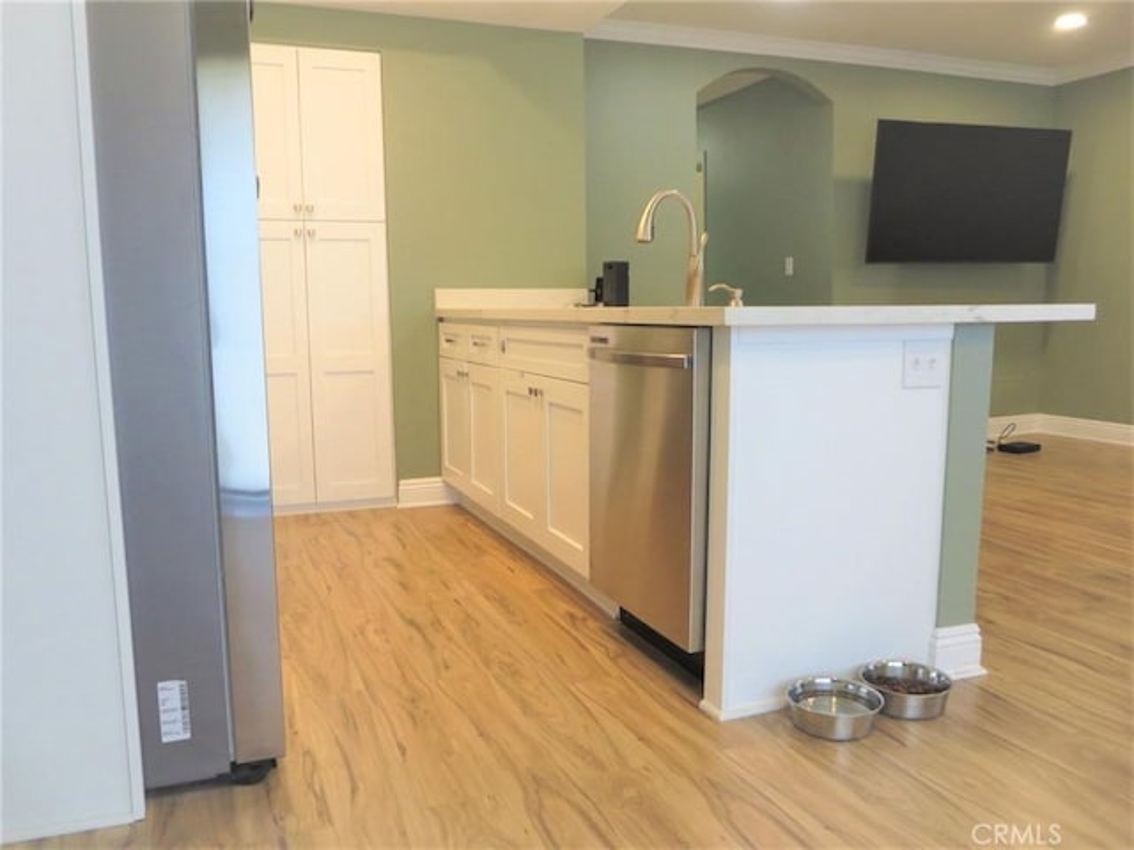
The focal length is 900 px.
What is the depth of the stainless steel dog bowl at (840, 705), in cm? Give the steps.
Edge pixels: (786, 697), (882, 708)
Real span ≈ 22.2 cm
Span in pixels = √((882 - 786)² + (708 - 697)²) = 97 px
Depth = focal length × real span / span in pixels = 900 × 22.2 / 97 = 206.0 cm
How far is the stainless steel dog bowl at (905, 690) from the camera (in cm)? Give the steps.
Edge pixels: (858, 675), (951, 689)
Real span ≈ 22.5 cm
Span in pixels = √((951 - 858)² + (689 - 675)²) = 94 px
Depth = focal length × real span / span in pixels = 900 × 22.5 / 94 = 215.4 cm
